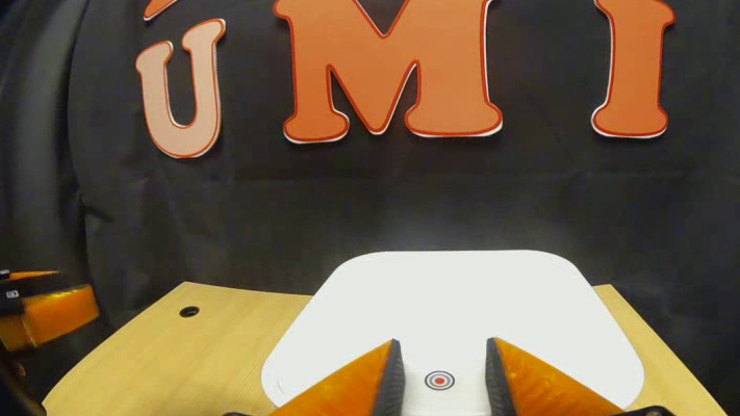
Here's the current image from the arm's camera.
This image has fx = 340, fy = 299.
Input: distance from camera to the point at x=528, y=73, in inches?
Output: It's 16.5 in away.
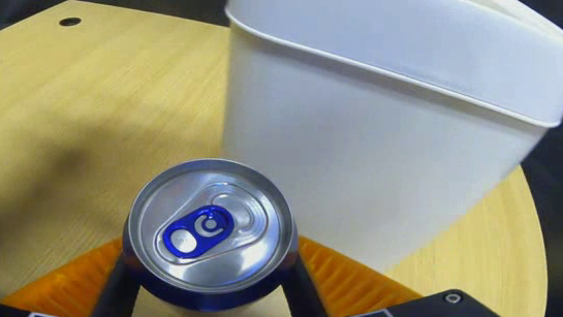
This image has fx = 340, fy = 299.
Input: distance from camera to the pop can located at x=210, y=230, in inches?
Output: It's 4.8 in away.
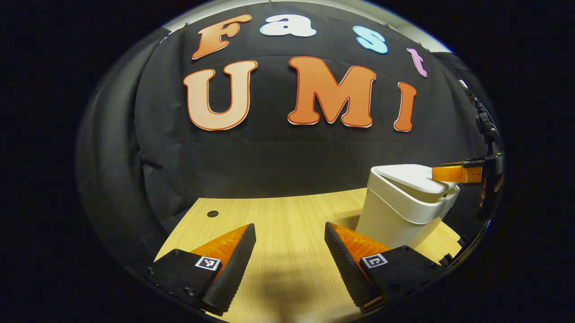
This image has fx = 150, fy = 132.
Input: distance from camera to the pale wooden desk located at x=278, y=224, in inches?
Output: It's 19.7 in away.
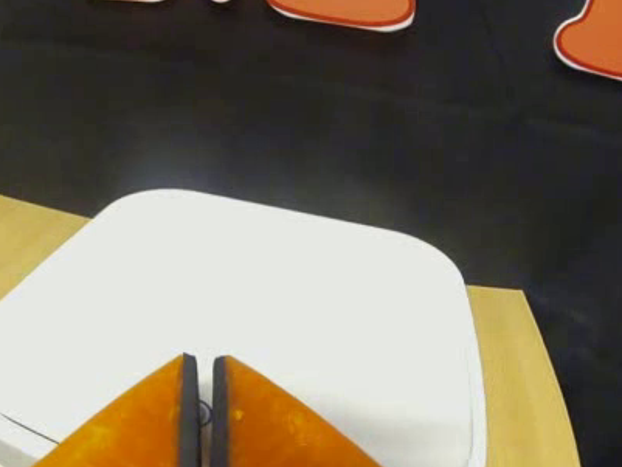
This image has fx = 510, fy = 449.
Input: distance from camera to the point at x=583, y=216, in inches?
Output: It's 23.1 in away.
